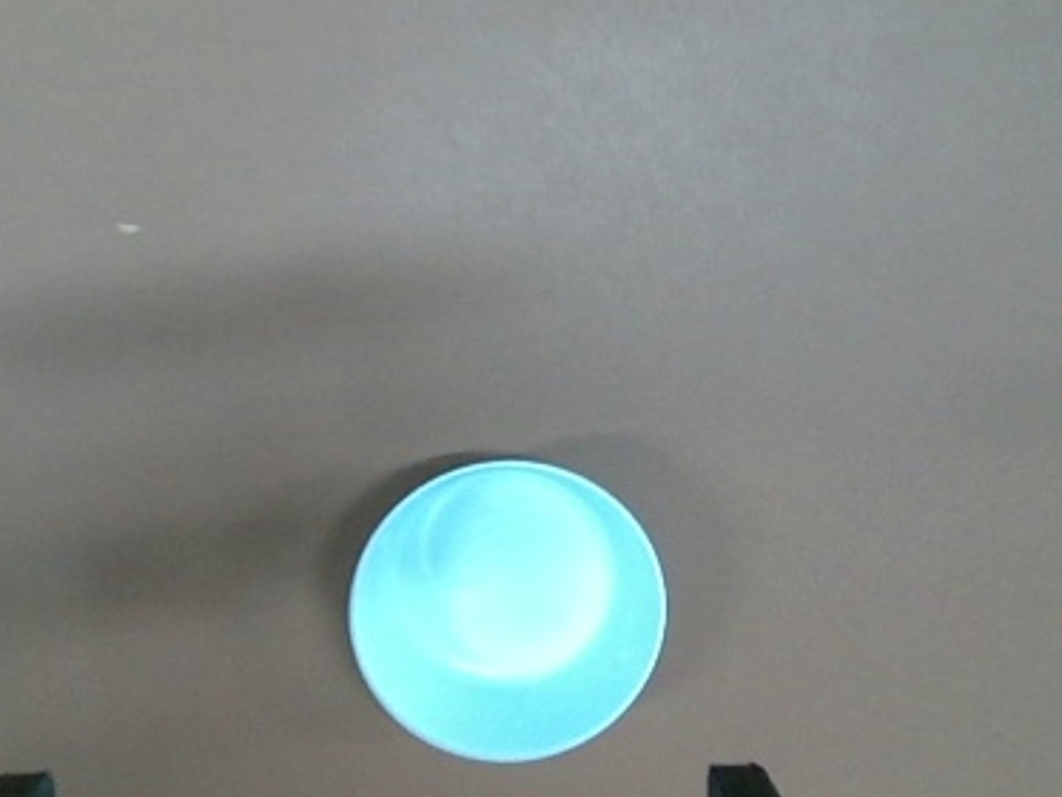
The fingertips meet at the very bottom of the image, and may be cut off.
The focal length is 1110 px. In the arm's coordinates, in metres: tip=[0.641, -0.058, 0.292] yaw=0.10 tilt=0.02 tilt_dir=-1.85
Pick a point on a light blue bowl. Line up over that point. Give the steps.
Light blue bowl: at (511, 584)
Spot straight below the gripper: (430, 434)
Gap right in the picture ≈ 0.033 m
Gap up in the picture ≈ -0.064 m
Picture right, in the arm's axes = (cos(yaw), sin(yaw)) = (cos(0.10), sin(0.10)) = (0.995, 0.100)
Picture up, in the arm's axes = (-sin(yaw), cos(yaw)) = (-0.100, 0.995)
Move = gap right * picture right + gap up * picture up = 0.033 * (0.995, 0.100) + (-0.064) * (-0.100, 0.995) = (0.039, -0.060) m
New position = tip + move = (0.641, -0.058) + (0.039, -0.060) = (0.680, -0.118) m
Length of the move = sqrt(0.039^2 + (-0.060)^2) = 0.072 m
Already lined up (within 0.02 m)? 0.072 >= 0.02, so no
